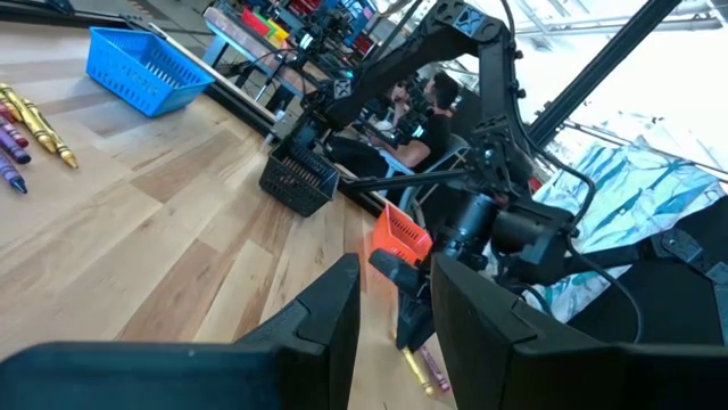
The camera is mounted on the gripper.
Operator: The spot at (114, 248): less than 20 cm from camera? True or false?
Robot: False
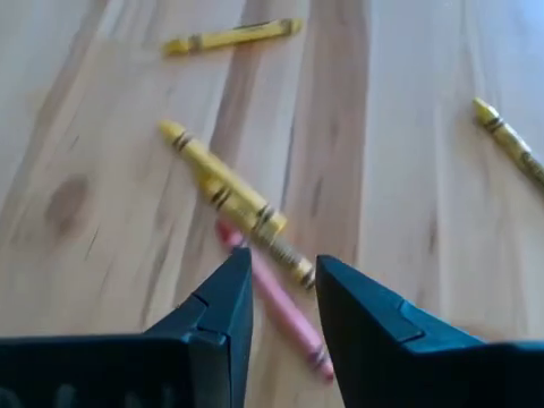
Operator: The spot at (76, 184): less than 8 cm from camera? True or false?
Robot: False
